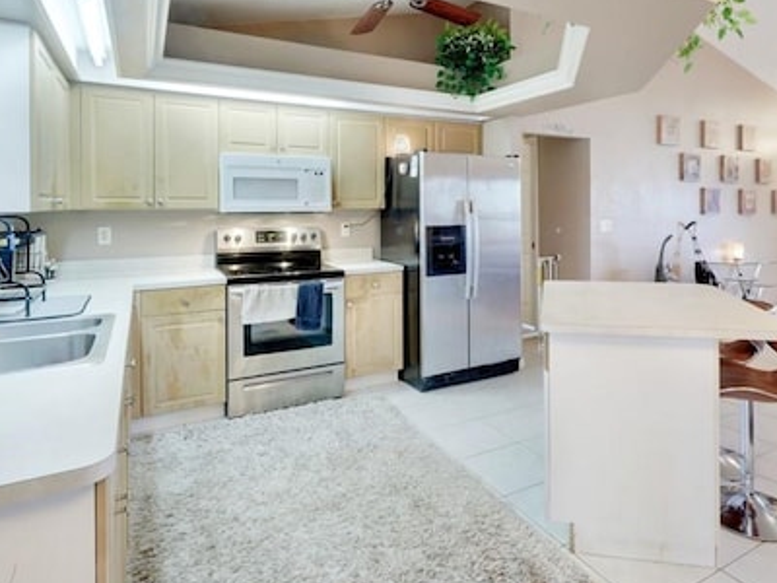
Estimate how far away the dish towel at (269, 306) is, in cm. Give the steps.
Edges: (240, 305), (297, 302)
Real size ≈ 37.6 cm
Size in pixels = √((297 − 240)² + (305 − 302)²) = 57 px
Focal length ≈ 520 px
Distance from the camera = focal length × real size / size in pixels = 520 × 37.6 / 57 = 343.0 cm
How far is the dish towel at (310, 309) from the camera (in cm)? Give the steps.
Edges: (308, 281), (308, 331)
Real size ≈ 33.9 cm
Size in pixels = 331 − 281 = 50 px
Distance from the camera = focal length × real size / size in pixels = 520 × 33.9 / 50 = 352.6 cm
